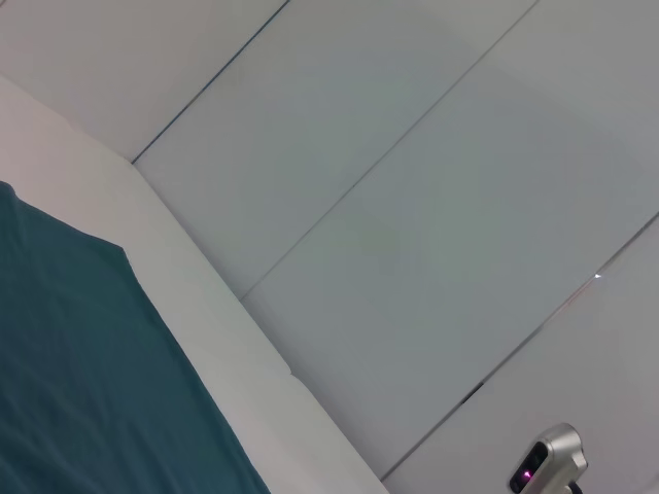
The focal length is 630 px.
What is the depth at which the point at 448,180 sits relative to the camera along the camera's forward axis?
1.013 metres

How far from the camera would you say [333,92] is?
3.741 feet

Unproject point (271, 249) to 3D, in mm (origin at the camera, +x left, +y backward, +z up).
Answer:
(91, -1105, 3)

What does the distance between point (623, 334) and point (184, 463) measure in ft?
2.068

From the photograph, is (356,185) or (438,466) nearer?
(438,466)

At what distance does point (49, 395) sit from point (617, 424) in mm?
710

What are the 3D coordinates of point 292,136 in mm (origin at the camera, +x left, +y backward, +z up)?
(55, -1150, 211)

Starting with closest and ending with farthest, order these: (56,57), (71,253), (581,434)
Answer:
(71,253) < (581,434) < (56,57)

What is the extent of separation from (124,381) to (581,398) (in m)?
0.618

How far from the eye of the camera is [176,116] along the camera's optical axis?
125.0 centimetres

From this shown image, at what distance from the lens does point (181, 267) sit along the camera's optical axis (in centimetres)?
95.5

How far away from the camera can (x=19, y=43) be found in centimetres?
97.6

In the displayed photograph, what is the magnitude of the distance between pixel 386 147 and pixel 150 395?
663 mm

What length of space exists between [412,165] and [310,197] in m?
0.187

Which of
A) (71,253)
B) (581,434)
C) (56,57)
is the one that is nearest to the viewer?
(71,253)

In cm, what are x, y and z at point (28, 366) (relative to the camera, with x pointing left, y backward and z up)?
(20.0, -43.0, -7.9)

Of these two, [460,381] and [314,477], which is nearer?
[314,477]

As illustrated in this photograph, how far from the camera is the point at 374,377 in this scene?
0.969 m

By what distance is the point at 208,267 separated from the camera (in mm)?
1096

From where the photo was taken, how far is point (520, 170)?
3.190ft

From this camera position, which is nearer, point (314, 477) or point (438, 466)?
point (314, 477)

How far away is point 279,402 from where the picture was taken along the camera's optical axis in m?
0.815

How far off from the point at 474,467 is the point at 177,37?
2.842ft
